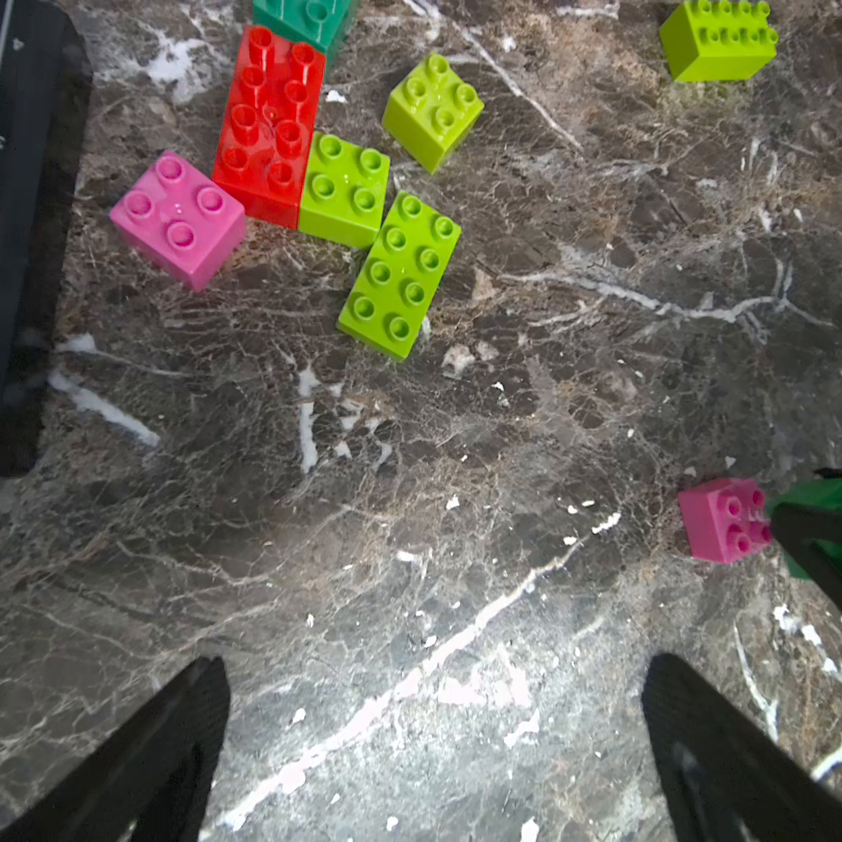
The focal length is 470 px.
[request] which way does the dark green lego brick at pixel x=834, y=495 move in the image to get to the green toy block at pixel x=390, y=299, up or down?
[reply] up
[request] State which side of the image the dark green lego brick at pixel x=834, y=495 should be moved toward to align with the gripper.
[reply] left
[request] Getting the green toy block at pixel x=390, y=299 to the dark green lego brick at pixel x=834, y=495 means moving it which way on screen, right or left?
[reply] right
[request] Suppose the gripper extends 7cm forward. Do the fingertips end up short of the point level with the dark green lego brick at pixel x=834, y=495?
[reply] yes
